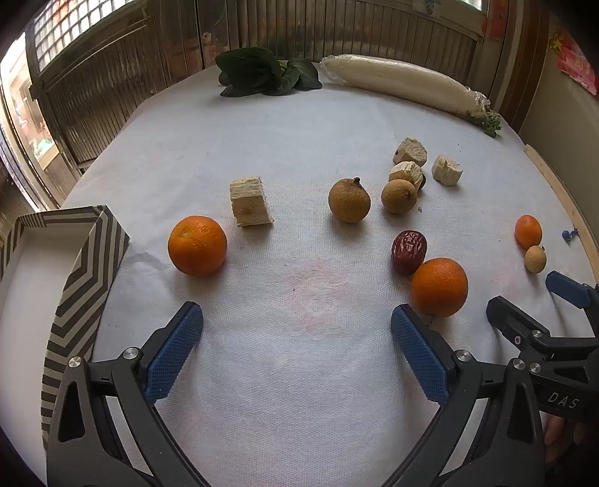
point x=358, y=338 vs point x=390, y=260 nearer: Point x=358, y=338
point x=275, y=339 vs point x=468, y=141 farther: Point x=468, y=141
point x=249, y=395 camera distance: 90 millimeters
